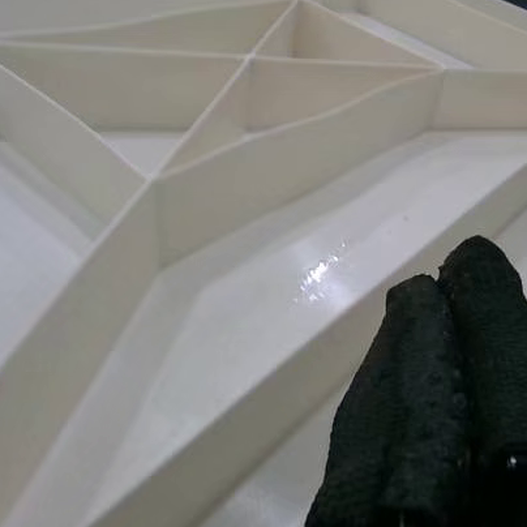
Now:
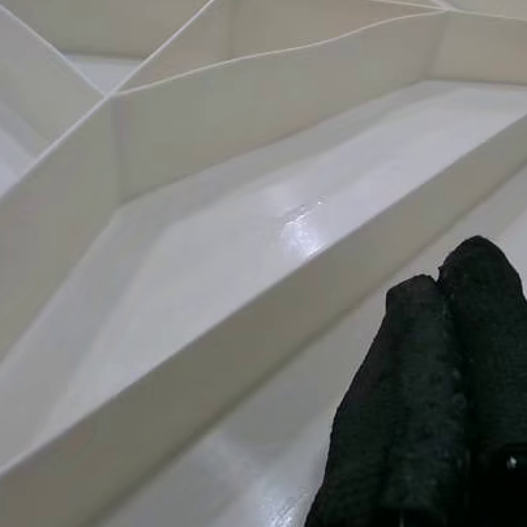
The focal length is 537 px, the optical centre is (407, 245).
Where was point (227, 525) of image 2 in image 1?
out of view
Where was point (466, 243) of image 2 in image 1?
on the gripper
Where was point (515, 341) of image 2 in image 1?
on the gripper
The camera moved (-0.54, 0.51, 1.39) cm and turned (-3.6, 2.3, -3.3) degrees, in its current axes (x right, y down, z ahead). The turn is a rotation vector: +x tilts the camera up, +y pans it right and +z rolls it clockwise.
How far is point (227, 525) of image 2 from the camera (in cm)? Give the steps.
In image 1: out of view, so can't triangulate
Estimated depth ≈ 10.2 cm
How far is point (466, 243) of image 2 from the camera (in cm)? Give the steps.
In image 1: it moves with the camera, so can't triangulate
Estimated depth ≈ 9.2 cm
